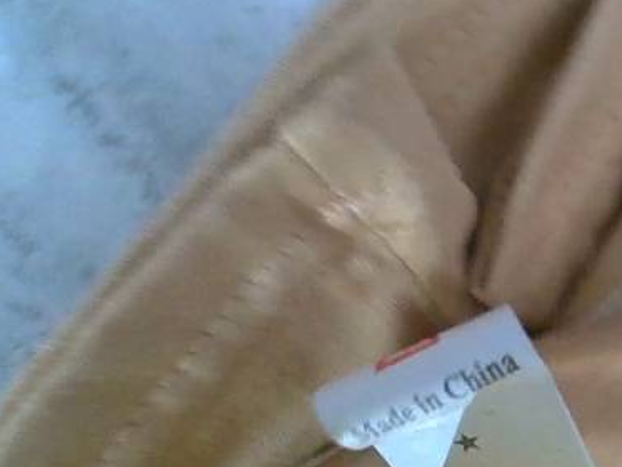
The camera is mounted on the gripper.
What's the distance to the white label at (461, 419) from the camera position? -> 76 mm
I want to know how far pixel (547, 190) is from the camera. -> 84 mm
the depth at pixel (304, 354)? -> 83 mm
